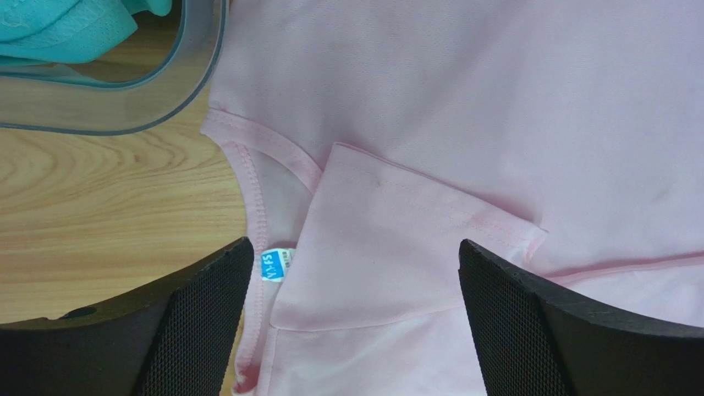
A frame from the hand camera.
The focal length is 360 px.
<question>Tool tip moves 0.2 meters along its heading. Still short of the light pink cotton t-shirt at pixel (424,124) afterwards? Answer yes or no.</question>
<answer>no</answer>
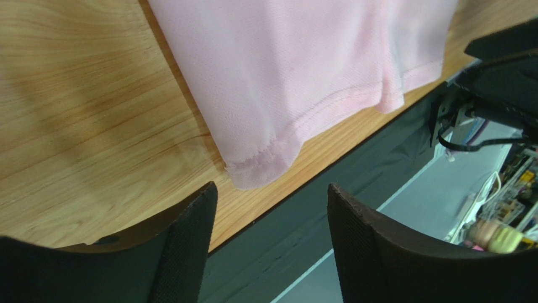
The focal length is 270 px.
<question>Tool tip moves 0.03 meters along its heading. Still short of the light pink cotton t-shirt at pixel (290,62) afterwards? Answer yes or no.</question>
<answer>yes</answer>
